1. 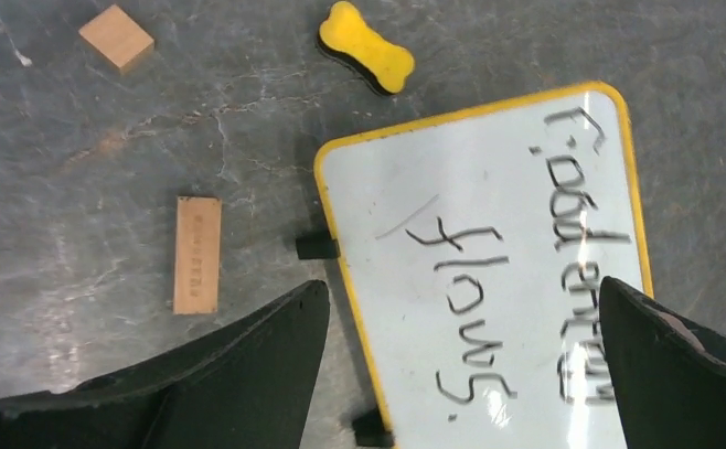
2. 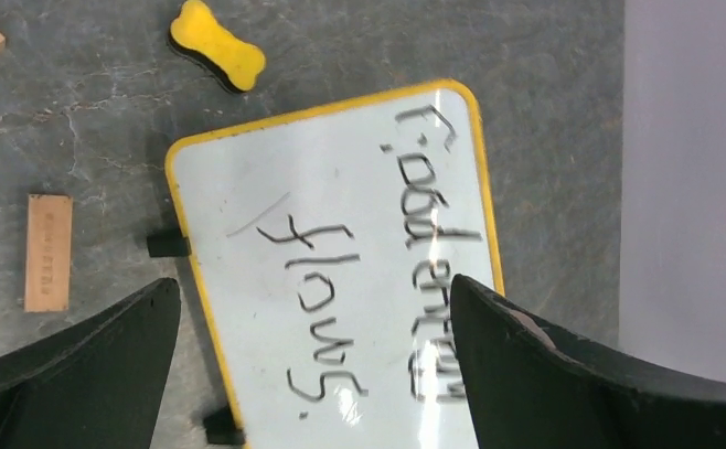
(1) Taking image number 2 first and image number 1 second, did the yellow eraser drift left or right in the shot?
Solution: Right.
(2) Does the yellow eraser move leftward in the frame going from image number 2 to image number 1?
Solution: No.
